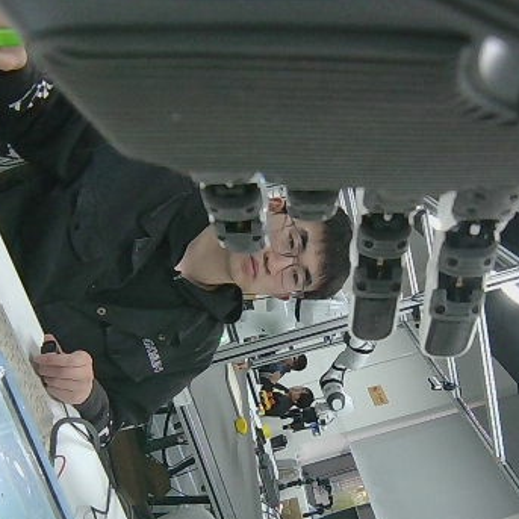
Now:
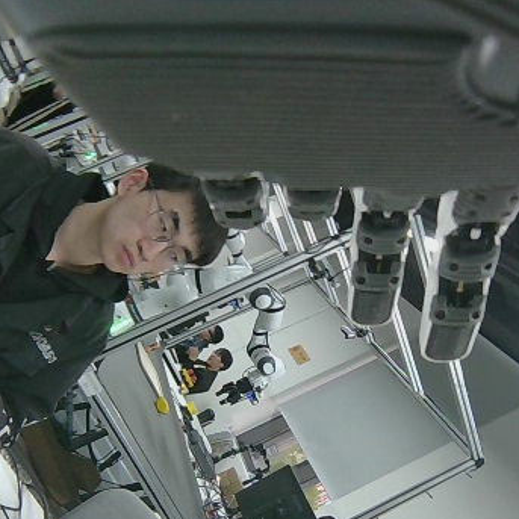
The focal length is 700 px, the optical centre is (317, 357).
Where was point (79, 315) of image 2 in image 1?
[192, 329]
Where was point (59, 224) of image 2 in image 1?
[193, 237]
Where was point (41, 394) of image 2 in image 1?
[142, 401]
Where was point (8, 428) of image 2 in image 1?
[107, 430]
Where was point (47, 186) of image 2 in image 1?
[189, 200]
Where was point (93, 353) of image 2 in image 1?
[198, 369]
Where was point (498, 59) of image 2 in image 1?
on the gripper
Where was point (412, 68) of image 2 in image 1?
on the gripper
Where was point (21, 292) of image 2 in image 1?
[144, 300]
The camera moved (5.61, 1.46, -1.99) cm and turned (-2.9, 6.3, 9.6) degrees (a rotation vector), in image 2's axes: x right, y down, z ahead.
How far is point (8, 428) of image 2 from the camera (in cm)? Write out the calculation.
In image 1: (107, 430)
Lens distortion: small
Without the rotation = (107, 430) rotated by (2.9, -6.3, -9.6) degrees = (35, 438)
Shift in x = 35 − 8 = 27 px
Pixels from centre = 35 − 317 = -282 px
Depth = (focal length × move right − pixels from centre × move ahead) / shift = (700 × 5.61 − (-282) × (-1.99)) / 27 = (3927 − 561.18) / 27 = 3365.82 / 27 = 124.7 cm
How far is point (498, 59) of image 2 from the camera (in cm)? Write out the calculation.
In image 1: it moves with the camera, so can't triangulate
Estimated depth ≈ 7.7 cm
